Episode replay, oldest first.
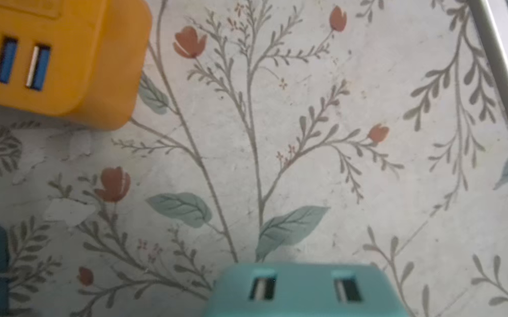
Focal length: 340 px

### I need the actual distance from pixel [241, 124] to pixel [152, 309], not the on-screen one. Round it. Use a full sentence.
The actual distance between pixel [241, 124] and pixel [152, 309] is close to 7 cm.

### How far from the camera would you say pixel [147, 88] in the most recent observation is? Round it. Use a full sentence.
Relative to the camera, pixel [147, 88] in the most recent observation sits at a depth of 13 cm.

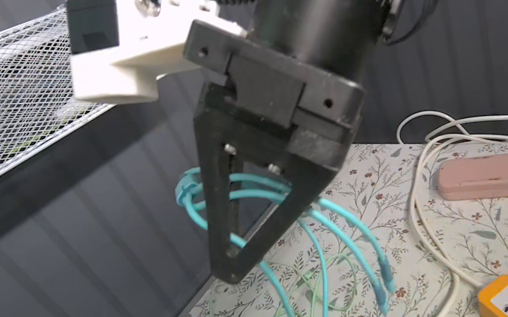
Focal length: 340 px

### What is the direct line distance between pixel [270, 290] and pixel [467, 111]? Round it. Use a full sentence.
The distance from pixel [270, 290] to pixel [467, 111] is 50 cm.

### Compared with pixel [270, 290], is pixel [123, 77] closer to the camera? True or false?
True

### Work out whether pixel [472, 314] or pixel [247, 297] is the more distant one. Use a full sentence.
Seen from the camera, of pixel [472, 314] and pixel [247, 297] the further one is pixel [247, 297].

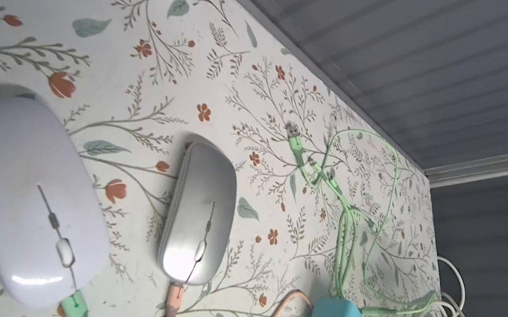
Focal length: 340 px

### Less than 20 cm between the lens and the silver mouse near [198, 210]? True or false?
False

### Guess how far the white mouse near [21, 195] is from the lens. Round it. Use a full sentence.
The white mouse near [21, 195] has a depth from the camera of 20 cm.

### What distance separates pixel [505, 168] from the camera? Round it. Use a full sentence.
The distance between the lens and pixel [505, 168] is 77 cm.

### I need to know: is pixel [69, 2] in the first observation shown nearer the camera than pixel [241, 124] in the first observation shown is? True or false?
True

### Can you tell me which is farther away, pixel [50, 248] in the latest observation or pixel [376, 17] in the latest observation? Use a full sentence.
Comparing pixel [376, 17] in the latest observation and pixel [50, 248] in the latest observation, the more distant object is pixel [376, 17] in the latest observation.

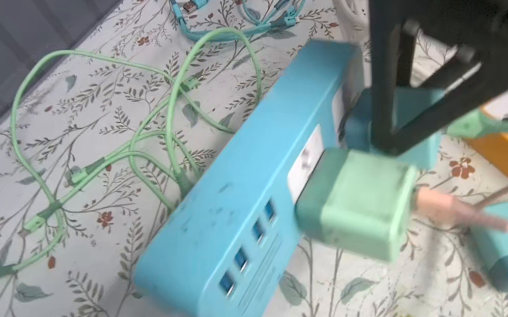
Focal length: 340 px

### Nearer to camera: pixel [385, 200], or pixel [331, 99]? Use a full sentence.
Of pixel [385, 200] and pixel [331, 99], the camera is closer to pixel [385, 200].

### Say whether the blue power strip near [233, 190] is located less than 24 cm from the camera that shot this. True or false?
True

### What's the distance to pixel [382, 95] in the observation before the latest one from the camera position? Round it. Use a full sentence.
In camera coordinates, pixel [382, 95] in the observation before the latest one has a depth of 61 cm.

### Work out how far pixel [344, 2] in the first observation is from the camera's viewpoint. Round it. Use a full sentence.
In camera coordinates, pixel [344, 2] in the first observation has a depth of 13 cm.

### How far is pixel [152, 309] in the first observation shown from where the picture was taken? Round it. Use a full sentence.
Seen from the camera, pixel [152, 309] in the first observation shown lies at a depth of 13 cm.

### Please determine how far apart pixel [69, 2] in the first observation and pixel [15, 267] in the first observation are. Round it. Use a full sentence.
A string stretched from pixel [69, 2] in the first observation to pixel [15, 267] in the first observation would measure 9 cm.

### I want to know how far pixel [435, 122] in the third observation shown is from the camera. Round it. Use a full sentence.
Along the camera's viewing axis, pixel [435, 122] in the third observation shown is 66 cm out.

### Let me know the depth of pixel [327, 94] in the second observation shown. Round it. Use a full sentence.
Measured from the camera, pixel [327, 94] in the second observation shown is 11 cm away.

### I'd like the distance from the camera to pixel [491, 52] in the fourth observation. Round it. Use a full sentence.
The distance from the camera to pixel [491, 52] in the fourth observation is 10 cm.

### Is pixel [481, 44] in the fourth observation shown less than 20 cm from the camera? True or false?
True

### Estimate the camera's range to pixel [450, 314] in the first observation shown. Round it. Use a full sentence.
From the lens, pixel [450, 314] in the first observation shown is about 12 cm away.

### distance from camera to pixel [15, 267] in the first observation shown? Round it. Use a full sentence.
From where the picture was taken, pixel [15, 267] in the first observation shown is about 14 cm away.

